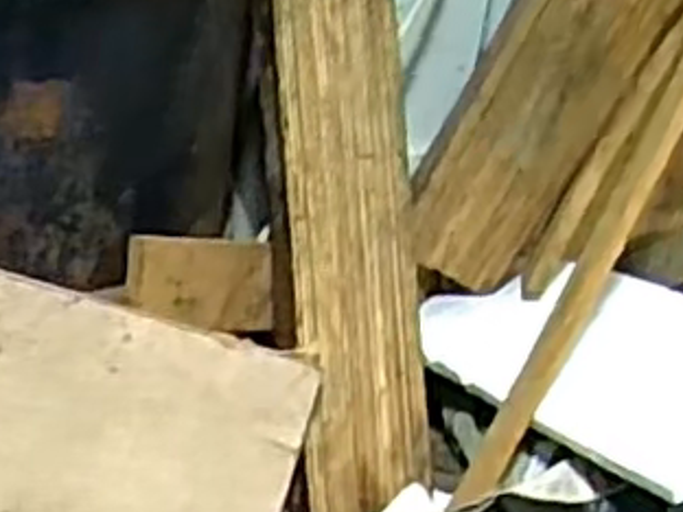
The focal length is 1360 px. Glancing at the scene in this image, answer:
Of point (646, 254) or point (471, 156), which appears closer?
point (471, 156)

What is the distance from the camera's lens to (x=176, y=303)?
990 millimetres

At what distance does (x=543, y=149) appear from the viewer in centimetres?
109.9

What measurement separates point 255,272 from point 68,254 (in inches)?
5.56

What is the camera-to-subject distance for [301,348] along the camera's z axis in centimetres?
98.4

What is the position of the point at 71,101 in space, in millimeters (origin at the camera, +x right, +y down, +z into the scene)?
(-189, -107, 945)

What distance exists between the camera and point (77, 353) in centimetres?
93.5

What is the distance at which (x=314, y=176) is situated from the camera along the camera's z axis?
3.320ft

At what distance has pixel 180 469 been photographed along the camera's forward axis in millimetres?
943

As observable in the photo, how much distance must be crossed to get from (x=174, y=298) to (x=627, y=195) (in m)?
0.336

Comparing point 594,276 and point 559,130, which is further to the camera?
point 559,130

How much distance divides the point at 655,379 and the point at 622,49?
25.1cm

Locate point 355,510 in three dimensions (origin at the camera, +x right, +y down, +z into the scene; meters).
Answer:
(0.010, 0.183, 0.968)

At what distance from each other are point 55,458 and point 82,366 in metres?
0.068

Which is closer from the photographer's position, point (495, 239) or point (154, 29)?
point (154, 29)

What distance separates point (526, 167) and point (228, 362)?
1.030ft

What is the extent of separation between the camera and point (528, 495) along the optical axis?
0.956 meters

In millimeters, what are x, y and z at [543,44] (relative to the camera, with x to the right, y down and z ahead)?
(153, -160, 1058)

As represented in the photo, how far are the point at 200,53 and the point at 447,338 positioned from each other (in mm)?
303

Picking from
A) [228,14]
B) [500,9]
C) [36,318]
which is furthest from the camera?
[500,9]

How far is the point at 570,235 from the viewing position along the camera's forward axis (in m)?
1.100

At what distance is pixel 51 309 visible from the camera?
93.1 cm

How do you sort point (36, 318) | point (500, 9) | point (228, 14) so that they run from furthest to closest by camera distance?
1. point (500, 9)
2. point (228, 14)
3. point (36, 318)
